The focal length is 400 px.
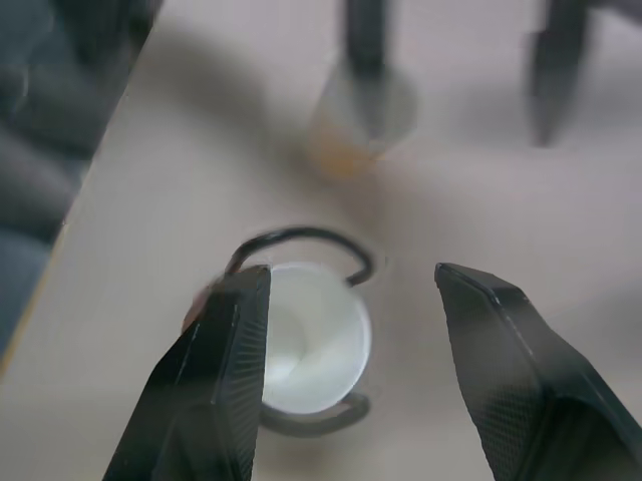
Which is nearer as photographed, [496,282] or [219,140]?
[496,282]

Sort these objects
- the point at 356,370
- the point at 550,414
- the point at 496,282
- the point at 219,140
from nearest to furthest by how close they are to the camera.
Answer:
the point at 550,414, the point at 496,282, the point at 356,370, the point at 219,140

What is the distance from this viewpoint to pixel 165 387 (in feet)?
0.202

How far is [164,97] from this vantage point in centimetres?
31.3

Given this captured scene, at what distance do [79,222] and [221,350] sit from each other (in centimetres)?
25.4

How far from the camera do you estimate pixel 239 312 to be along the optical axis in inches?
2.85

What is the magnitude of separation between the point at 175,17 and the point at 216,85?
0.074 m

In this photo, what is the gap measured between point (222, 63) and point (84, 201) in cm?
16.2

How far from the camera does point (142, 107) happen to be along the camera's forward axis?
0.305 meters

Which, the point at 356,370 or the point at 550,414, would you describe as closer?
the point at 550,414

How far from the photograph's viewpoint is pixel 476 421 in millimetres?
79

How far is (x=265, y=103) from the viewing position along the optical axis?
0.336 m

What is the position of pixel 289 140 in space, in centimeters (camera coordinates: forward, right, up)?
(33.2, -2.2, 8.4)

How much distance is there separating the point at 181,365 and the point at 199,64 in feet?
1.064

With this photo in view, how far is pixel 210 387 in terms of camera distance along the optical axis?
0.198 ft

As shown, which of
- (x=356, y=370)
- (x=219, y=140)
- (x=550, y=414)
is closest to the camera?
(x=550, y=414)

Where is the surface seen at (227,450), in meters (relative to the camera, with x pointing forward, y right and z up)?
(0.063, -0.014, -0.034)

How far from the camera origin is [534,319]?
71 millimetres

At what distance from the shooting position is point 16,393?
0.763 ft

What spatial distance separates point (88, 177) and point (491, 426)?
29.6 cm

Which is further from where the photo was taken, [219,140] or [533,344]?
[219,140]

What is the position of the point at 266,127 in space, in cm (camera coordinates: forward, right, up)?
(33.0, -4.1, 9.4)
